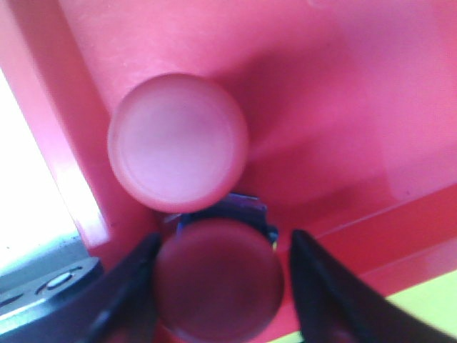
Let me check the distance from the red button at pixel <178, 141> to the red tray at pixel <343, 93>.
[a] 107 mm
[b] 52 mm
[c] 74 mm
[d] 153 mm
[a] 107 mm
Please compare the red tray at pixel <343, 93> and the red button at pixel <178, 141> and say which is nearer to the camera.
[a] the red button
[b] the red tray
[a] the red button
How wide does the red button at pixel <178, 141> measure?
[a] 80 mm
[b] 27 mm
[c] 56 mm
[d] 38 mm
[d] 38 mm
